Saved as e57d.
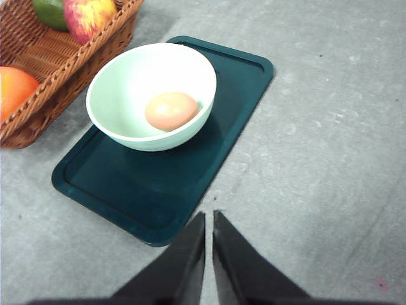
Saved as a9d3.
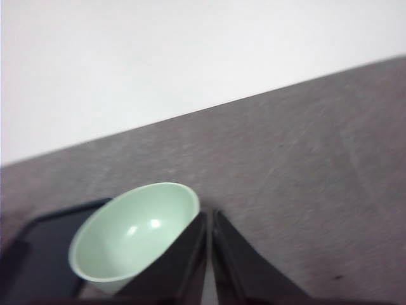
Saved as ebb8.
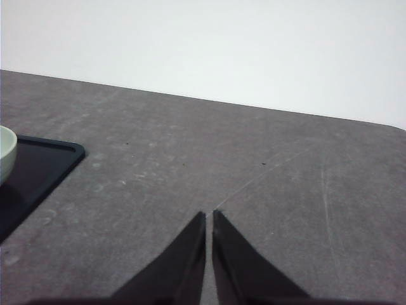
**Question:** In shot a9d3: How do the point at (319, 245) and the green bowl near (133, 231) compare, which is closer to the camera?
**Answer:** the point at (319, 245)

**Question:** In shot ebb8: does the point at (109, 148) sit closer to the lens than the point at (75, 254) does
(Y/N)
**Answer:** N

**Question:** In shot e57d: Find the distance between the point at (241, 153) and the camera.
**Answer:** 315 millimeters

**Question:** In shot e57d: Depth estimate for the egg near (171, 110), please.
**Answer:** 299 millimeters

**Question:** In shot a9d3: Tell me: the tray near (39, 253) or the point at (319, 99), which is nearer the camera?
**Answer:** the tray near (39, 253)

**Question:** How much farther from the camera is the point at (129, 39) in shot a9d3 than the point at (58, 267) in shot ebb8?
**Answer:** 399 millimeters

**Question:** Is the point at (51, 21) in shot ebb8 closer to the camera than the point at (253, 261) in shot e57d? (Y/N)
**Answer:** N

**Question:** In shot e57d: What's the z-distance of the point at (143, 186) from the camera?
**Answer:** 303 millimeters

